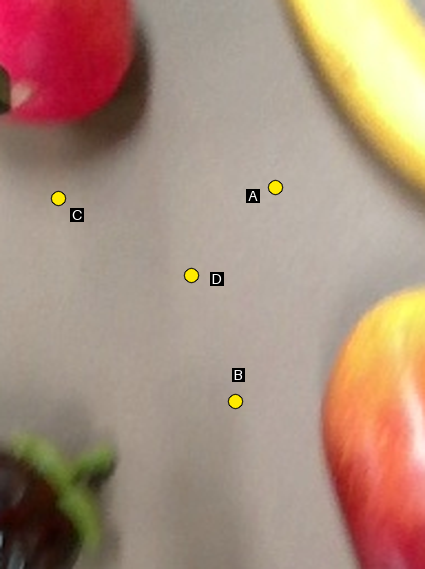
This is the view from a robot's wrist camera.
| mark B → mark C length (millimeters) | 113 |
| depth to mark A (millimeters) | 339 |
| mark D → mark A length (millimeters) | 47 |
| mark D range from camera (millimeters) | 339 |
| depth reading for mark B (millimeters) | 321 |
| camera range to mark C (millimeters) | 363 |
